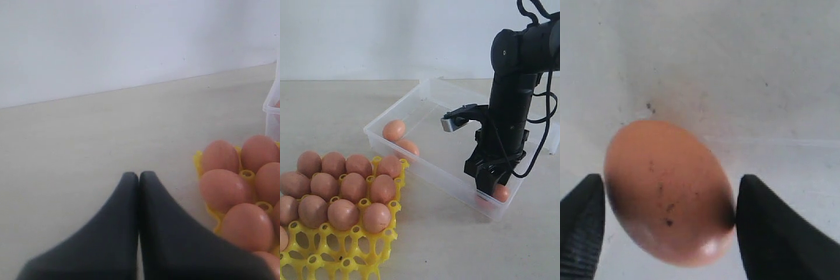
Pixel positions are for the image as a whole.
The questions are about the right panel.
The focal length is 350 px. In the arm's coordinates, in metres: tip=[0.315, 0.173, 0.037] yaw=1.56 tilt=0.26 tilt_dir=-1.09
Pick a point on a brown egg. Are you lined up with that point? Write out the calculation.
Brown egg: at (667, 191)
Going straight down, the gripper lands at: (672, 199)
Error right in the image ≈ 0.000 m
Error up in the image ≈ 0.007 m
Image right, in the arm's axes = (cos(yaw), sin(yaw)) = (cos(1.56), sin(1.56)) = (0.011, 1.000)
Image up, in the arm's axes = (-sin(yaw), cos(yaw)) = (-1.000, 0.011)
Move = error right · image right + error up · image up = 0.000 · (0.011, 1.000) + 0.007 · (-1.000, 0.011) = (-0.007, 0.000) m
Goal = tip + move = (0.315, 0.173) + (-0.007, 0.000) = (0.308, 0.173) m
Length of the move = √((-0.007)² + 0.000²) = 0.007 m
Lined up (within 0.02 m)? 0.007 < 0.02, so yes
